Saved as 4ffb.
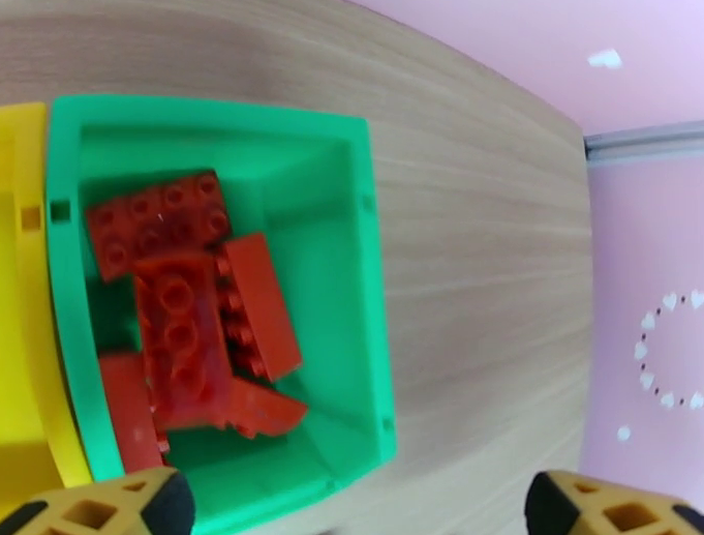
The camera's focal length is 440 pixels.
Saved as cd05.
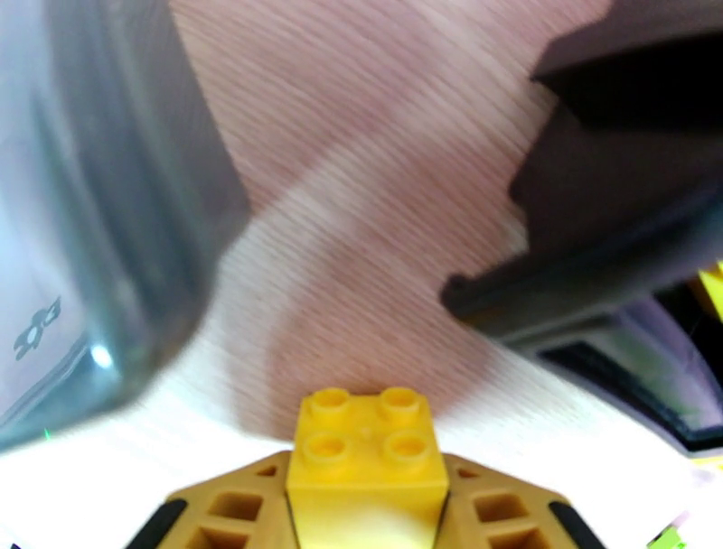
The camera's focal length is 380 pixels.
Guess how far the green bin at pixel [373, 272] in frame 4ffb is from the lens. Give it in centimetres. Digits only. 16.9
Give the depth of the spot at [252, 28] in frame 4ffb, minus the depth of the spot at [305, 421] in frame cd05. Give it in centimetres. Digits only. 13.9
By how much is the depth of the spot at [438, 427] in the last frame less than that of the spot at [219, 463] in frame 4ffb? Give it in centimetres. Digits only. 9.5
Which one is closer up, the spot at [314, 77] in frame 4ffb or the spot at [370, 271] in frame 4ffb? spot at [370, 271] in frame 4ffb
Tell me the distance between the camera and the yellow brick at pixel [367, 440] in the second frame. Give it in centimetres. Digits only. 7.3
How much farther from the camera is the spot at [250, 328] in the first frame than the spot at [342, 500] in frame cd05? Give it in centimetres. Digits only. 11.7
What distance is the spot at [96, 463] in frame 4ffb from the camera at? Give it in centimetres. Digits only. 9.9
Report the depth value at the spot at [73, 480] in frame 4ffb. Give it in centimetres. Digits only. 9.5
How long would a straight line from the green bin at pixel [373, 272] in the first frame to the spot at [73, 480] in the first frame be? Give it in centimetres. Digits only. 13.2
